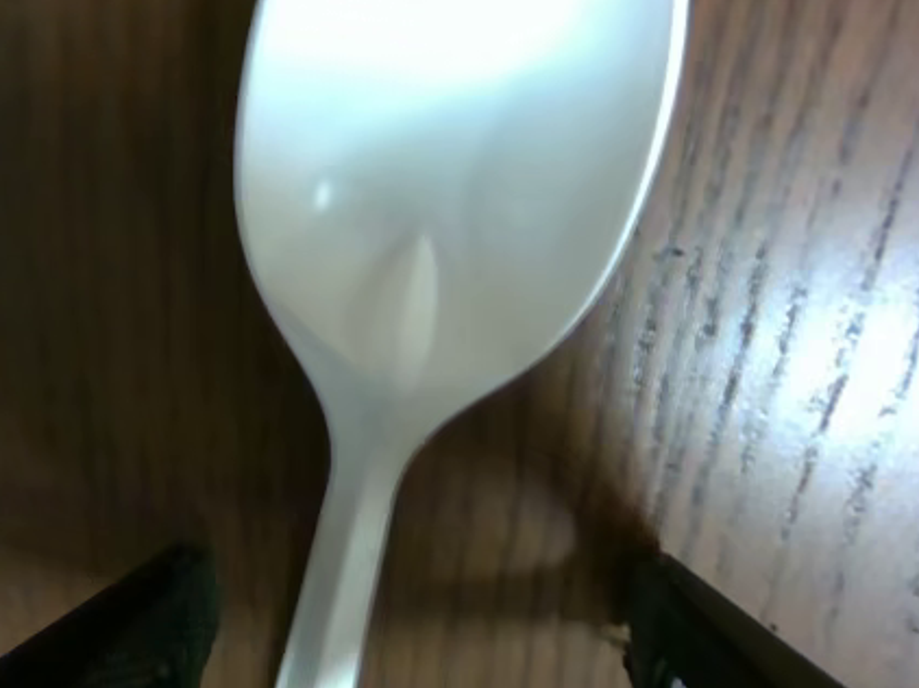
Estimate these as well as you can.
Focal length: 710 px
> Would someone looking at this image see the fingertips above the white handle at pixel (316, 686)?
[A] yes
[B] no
[A]
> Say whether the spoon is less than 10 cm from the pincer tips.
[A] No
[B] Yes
[B]
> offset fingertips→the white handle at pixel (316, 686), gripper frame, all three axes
left: 1 cm, down: 2 cm, forward: 0 cm
